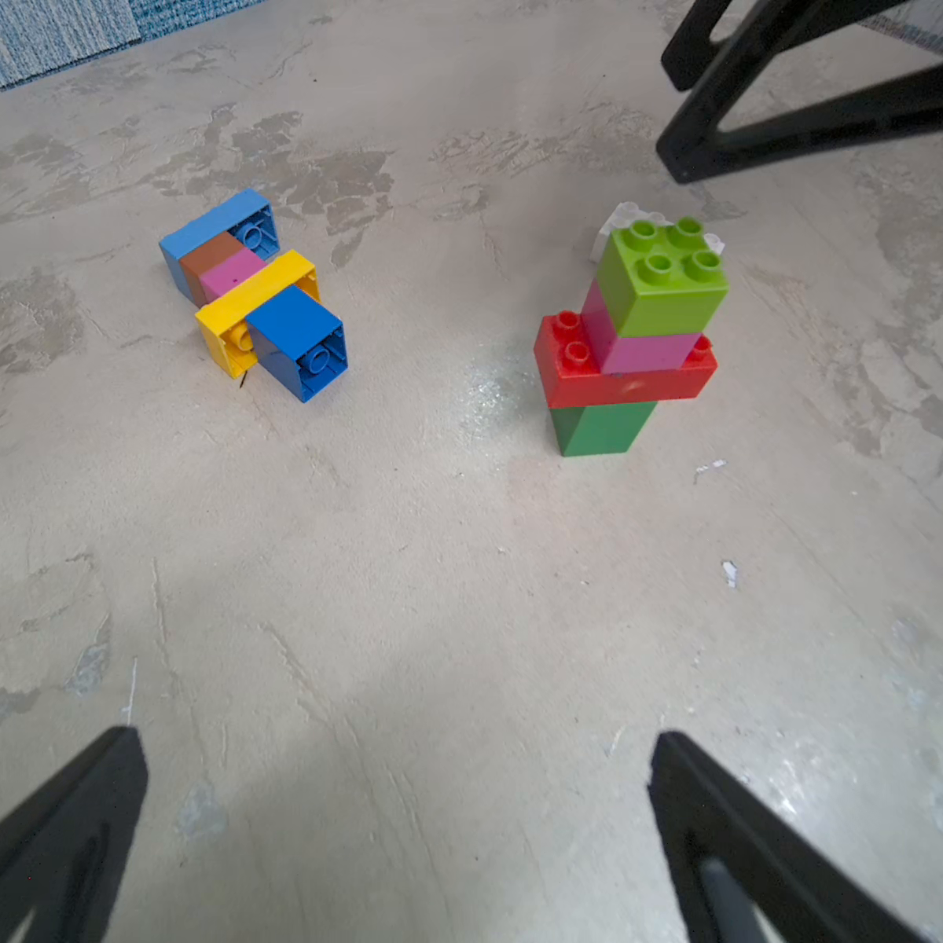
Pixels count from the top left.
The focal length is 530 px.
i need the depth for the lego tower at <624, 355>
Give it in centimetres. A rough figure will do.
I'd say 19 cm.
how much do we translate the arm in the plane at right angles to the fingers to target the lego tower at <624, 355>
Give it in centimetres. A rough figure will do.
Needs 8 cm to the right and 3 cm up to point at the lego tower at <624, 355>.
